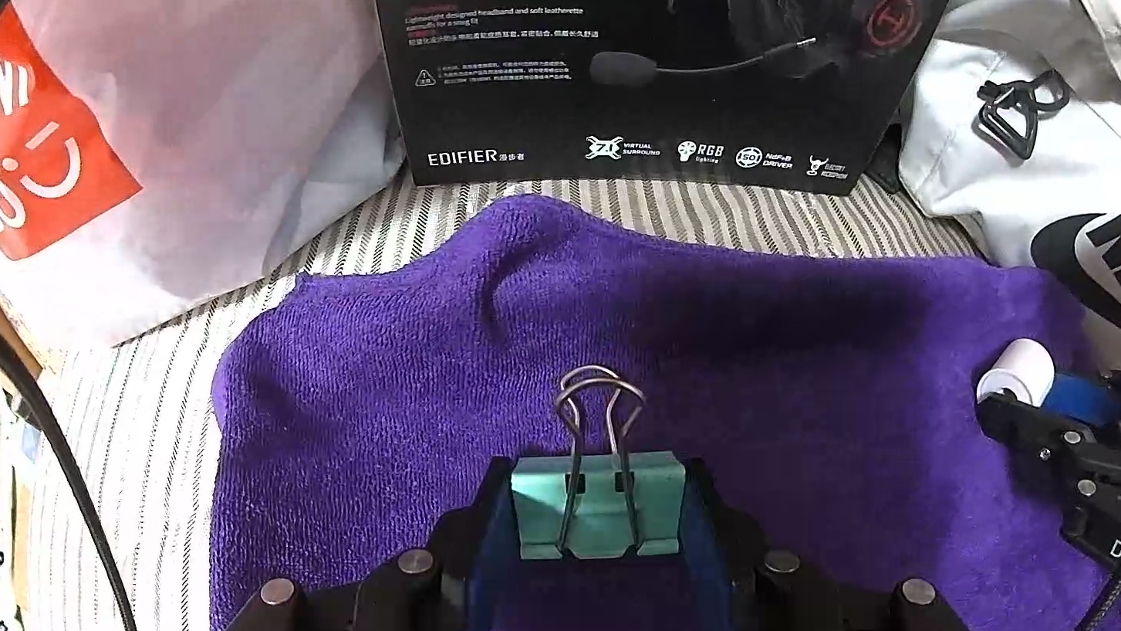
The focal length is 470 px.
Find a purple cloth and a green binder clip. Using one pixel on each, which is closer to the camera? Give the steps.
Purple cloth: at (820, 384), depth ≈ 14.6 cm
Green binder clip: at (623, 506), depth ≈ 10.9 cm
Comparison: 10.9 < 14.6
Answer: green binder clip
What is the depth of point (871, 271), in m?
0.133
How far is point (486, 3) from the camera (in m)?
0.120
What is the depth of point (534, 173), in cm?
18.9
